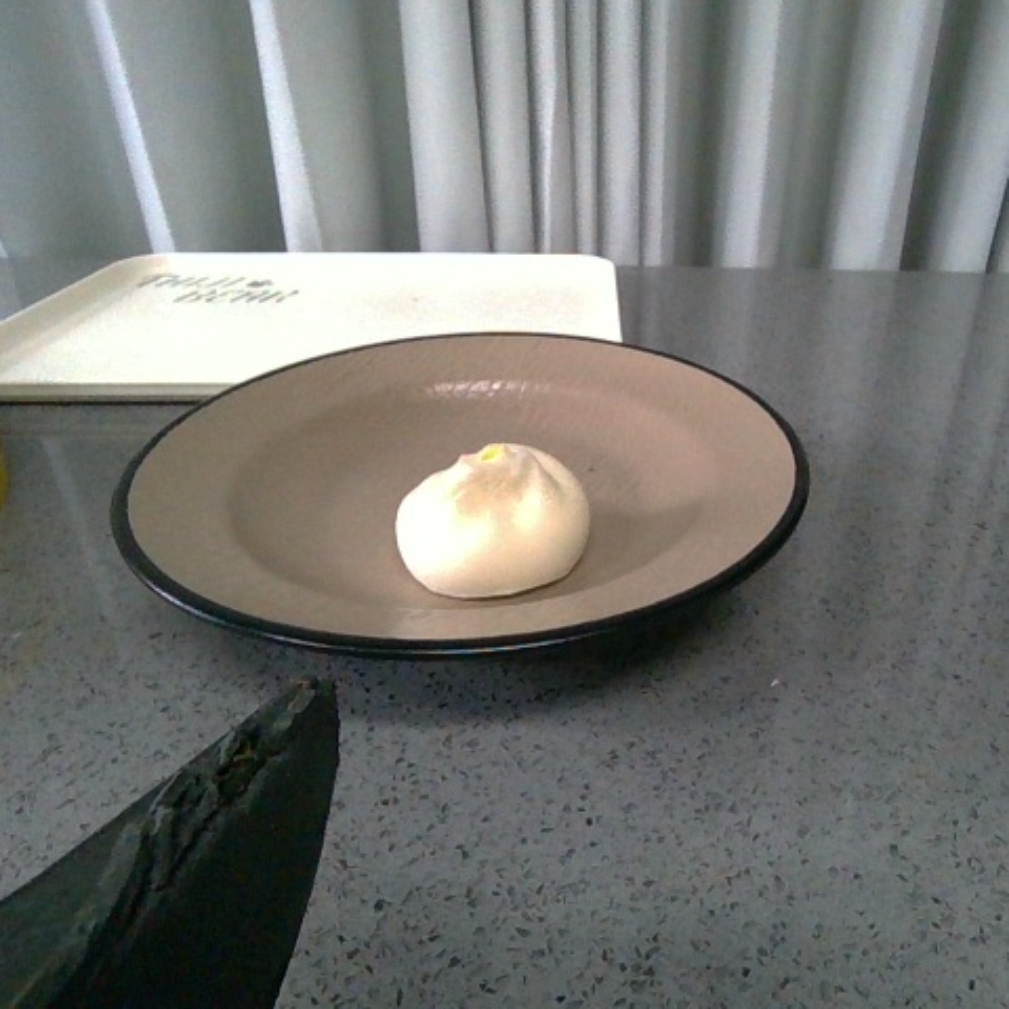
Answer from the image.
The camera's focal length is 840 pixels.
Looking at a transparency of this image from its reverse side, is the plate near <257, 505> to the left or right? right
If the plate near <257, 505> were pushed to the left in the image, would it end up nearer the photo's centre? no
